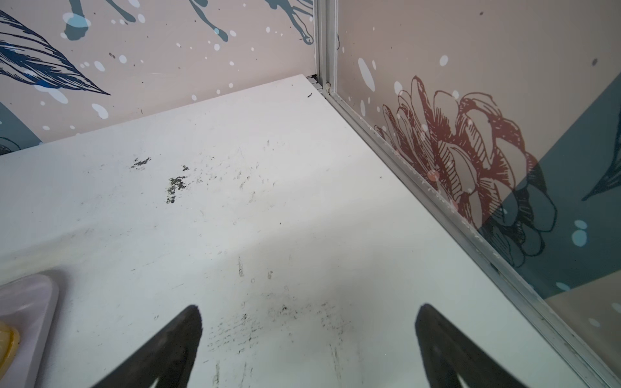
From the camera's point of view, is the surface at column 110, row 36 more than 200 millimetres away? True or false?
True
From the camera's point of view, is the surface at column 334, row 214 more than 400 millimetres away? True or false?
False
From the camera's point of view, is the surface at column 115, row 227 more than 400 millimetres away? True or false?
False
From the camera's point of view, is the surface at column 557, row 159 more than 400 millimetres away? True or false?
False
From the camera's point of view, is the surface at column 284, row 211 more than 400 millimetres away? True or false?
False
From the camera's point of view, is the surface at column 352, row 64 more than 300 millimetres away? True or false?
True
